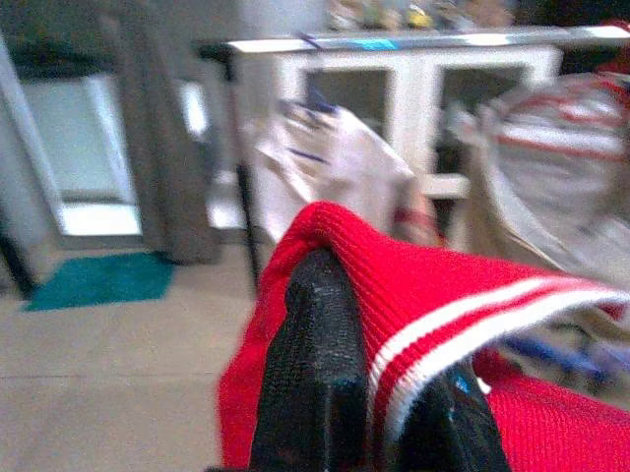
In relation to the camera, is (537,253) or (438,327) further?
(537,253)

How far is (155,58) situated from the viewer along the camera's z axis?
1.098 metres

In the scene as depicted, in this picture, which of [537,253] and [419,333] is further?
[537,253]

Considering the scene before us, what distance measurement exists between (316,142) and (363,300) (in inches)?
21.78

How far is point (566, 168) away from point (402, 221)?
341 mm

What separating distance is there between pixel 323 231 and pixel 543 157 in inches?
28.78

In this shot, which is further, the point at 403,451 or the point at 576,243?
the point at 576,243

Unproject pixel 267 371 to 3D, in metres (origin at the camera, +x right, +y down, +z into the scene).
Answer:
(-0.008, 0.021, 0.063)

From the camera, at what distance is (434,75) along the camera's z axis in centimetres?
99.1

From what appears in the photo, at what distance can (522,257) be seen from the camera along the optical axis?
0.664 metres

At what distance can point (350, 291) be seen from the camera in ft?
0.223

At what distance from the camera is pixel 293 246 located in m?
0.097

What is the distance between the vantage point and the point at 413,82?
100.4cm

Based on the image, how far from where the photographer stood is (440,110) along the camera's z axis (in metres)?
1.072

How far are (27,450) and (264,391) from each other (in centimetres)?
115.8

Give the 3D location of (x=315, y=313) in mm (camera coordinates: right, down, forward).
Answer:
(-1, 12, 62)

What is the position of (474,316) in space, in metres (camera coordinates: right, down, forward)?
(0.024, 0.012, 0.062)

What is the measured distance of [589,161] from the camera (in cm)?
63.5

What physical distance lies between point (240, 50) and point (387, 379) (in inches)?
22.00

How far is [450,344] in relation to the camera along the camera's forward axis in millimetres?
58

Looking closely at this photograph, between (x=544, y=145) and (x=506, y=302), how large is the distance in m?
0.732
